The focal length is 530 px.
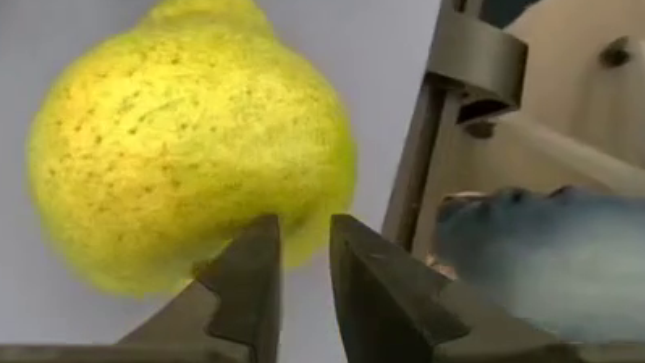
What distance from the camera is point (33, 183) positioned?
0.367 feet

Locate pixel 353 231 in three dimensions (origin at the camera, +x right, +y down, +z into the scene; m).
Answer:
(0.005, 0.009, 0.095)

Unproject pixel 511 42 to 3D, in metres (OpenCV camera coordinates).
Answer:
(0.074, -0.056, 0.217)

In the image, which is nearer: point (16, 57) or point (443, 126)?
point (16, 57)

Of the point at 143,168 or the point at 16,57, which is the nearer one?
the point at 143,168

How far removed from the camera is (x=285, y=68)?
0.407 ft

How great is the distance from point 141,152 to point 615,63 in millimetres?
1199

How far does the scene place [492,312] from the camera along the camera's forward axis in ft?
0.227

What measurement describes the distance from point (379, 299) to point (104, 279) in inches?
2.75

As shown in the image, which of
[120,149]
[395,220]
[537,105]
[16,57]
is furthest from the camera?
[537,105]

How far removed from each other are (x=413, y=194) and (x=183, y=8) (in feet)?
0.359

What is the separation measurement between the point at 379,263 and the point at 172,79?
2.45 inches

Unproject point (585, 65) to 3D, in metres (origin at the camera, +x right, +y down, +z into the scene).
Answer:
(0.512, -0.231, 1.090)

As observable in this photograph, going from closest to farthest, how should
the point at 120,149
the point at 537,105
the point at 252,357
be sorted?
the point at 252,357, the point at 120,149, the point at 537,105

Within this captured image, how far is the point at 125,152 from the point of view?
4.20 inches

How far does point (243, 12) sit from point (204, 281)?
3.69 inches

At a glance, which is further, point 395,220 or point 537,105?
point 537,105

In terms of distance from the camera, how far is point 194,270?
0.382ft

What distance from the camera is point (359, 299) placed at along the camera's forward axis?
0.275ft

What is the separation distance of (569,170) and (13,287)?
1065mm

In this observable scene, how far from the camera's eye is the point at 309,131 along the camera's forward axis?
12.1 centimetres

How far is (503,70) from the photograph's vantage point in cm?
21.5

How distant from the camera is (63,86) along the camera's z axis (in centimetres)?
11.1
